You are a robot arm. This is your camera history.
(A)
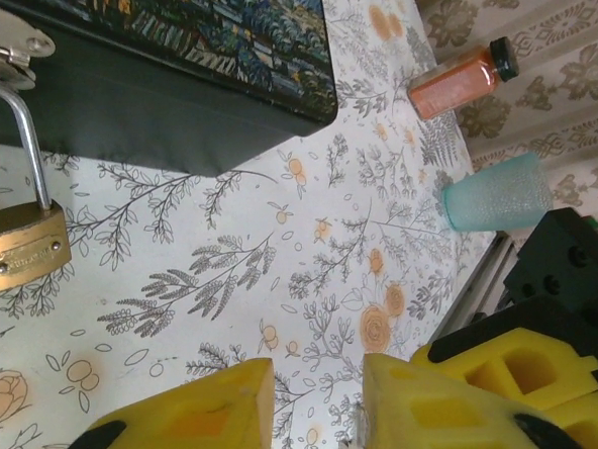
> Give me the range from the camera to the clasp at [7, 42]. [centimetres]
9.8 centimeters, roughly.
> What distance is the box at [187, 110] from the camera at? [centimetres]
The camera is 14.4 centimeters from the box at [187, 110].
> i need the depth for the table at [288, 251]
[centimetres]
About 25.5 centimeters from the camera.
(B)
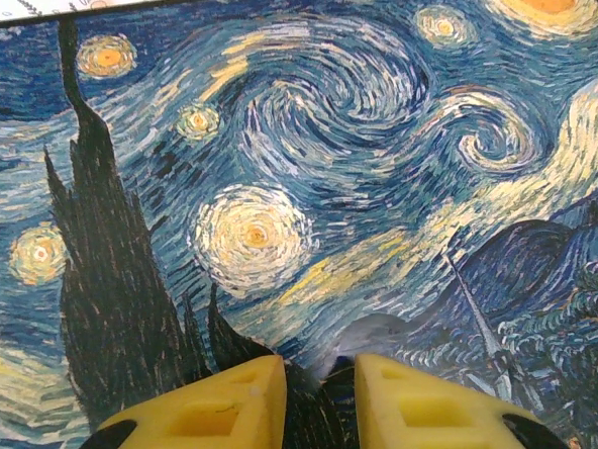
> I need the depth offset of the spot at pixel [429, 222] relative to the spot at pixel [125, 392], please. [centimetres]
2.2 centimeters farther.
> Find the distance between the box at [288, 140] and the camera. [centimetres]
Around 11.9 centimeters.
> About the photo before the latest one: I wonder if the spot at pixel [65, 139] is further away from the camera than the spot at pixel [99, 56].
yes
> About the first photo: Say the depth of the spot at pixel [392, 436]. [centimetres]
Approximately 6.1 centimeters.
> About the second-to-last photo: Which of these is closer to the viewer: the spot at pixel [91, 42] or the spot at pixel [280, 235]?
It looks like the spot at pixel [91, 42] is nearer.
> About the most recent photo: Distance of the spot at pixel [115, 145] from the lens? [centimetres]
11.4 centimeters.
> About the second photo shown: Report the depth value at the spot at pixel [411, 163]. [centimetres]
12.0 centimeters from the camera.
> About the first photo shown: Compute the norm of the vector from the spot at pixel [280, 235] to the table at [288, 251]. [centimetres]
1.2 centimeters
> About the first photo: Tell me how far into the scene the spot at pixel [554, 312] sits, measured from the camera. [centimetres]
Somewhere near 10.4 centimeters.
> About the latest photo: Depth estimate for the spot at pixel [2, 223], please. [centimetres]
About 10.4 centimeters.
